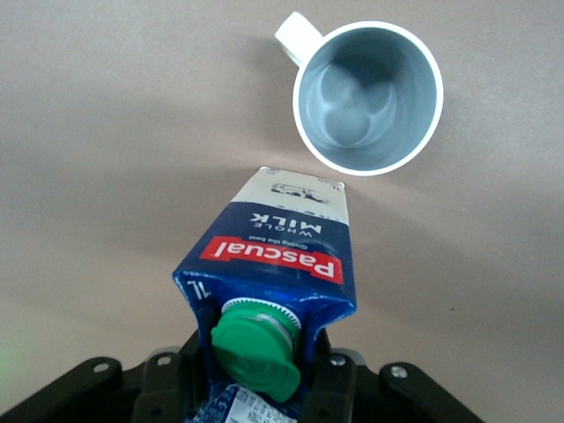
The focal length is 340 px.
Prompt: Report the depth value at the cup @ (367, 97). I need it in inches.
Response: That's 10.9 in.

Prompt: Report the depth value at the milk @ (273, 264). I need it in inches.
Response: That's 4.8 in.

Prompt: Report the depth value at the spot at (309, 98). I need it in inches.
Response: That's 10.7 in.

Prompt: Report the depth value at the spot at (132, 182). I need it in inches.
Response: That's 12.6 in.

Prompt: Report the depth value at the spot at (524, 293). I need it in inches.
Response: That's 12.4 in.

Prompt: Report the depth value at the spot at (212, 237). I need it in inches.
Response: That's 5.5 in.

